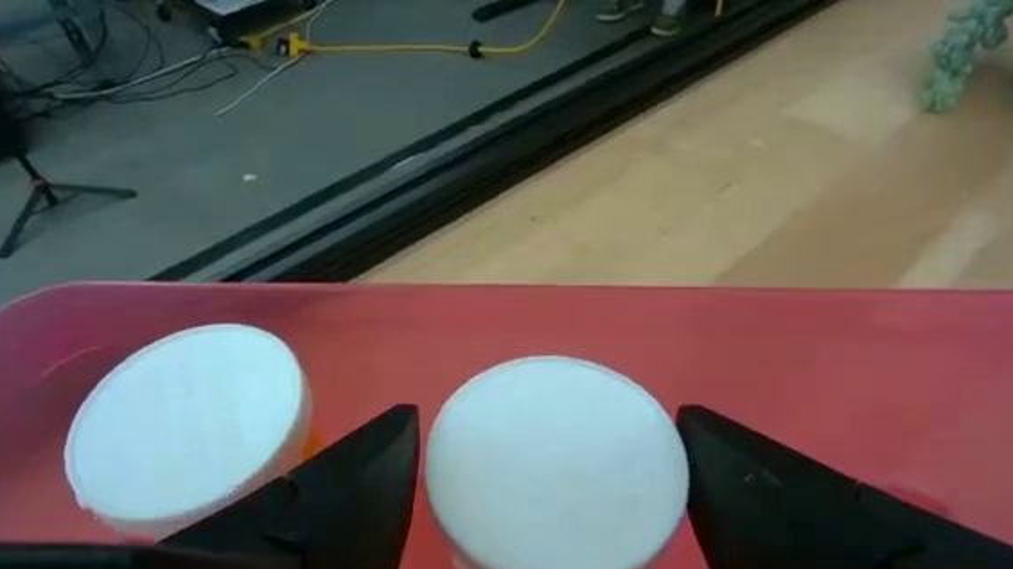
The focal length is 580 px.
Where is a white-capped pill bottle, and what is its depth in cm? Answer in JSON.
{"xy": [555, 483], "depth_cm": 9.5}
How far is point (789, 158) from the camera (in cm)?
26.9
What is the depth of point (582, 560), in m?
0.09
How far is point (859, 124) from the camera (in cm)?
28.6
